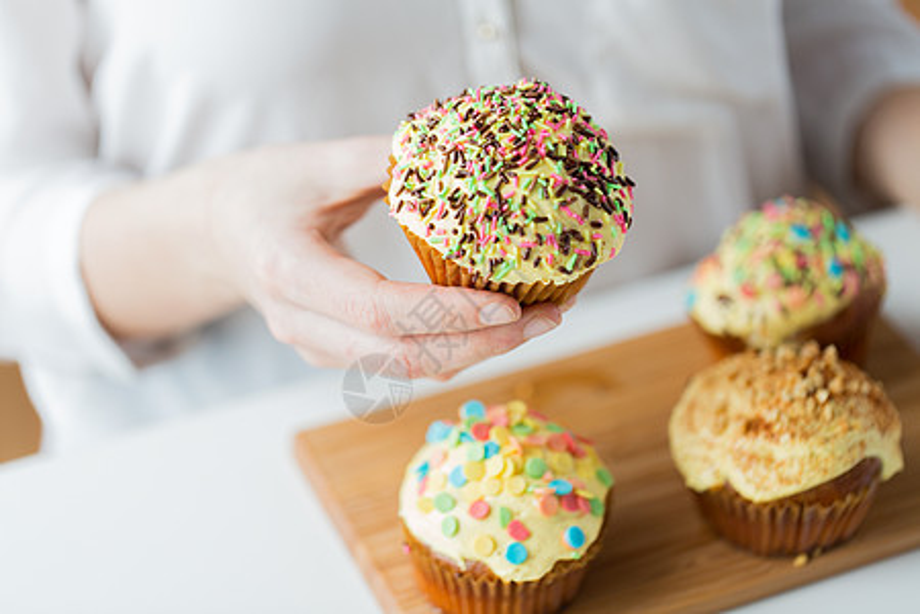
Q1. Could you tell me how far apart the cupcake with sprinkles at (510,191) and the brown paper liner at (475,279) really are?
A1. 3.3 centimeters

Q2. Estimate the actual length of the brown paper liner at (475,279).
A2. 6.5 centimeters

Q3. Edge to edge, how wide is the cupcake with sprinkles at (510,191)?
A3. 7.4 centimeters

